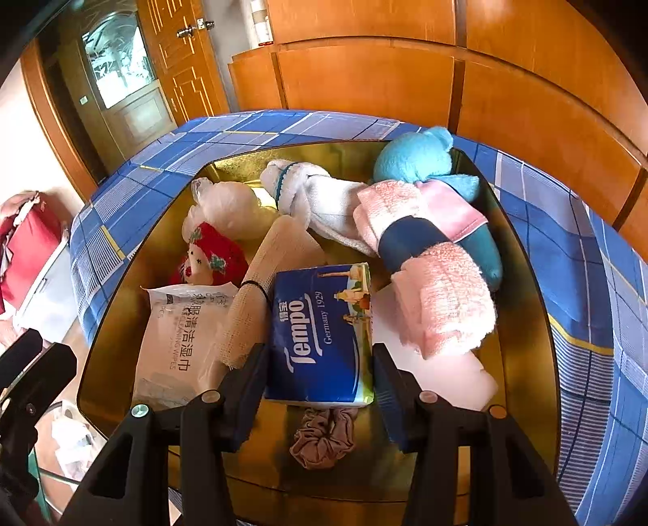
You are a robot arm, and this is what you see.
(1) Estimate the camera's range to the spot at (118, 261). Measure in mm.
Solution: around 244 millimetres
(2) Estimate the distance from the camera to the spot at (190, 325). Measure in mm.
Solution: around 148 millimetres
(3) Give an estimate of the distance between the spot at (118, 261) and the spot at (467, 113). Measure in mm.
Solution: around 567 millimetres
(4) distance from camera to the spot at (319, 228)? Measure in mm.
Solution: around 176 millimetres
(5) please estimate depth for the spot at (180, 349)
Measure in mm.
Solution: around 139 millimetres
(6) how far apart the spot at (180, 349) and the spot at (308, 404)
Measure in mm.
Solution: around 90 millimetres
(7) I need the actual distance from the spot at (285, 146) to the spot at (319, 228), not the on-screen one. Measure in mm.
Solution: around 118 millimetres
